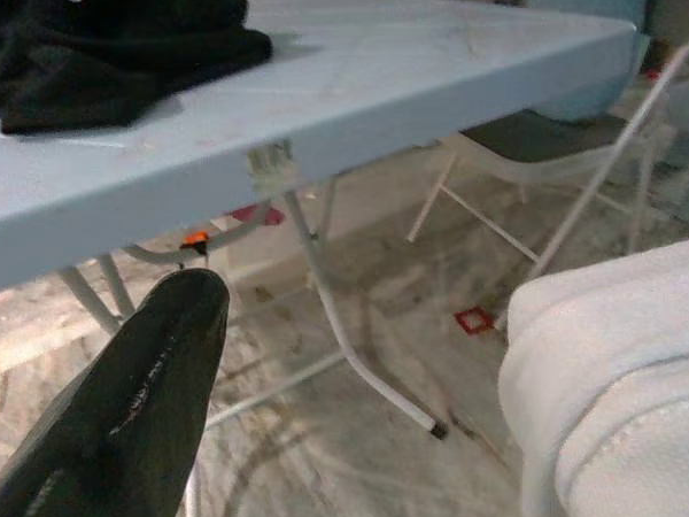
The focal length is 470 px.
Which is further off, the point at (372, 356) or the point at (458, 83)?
The more distant is the point at (372, 356).

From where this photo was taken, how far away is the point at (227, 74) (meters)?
Estimated at 0.416 m.

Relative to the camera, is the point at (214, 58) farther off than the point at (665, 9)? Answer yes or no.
No

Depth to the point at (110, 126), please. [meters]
0.335 m or so.

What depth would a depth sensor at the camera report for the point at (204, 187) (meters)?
That's 0.294 m.

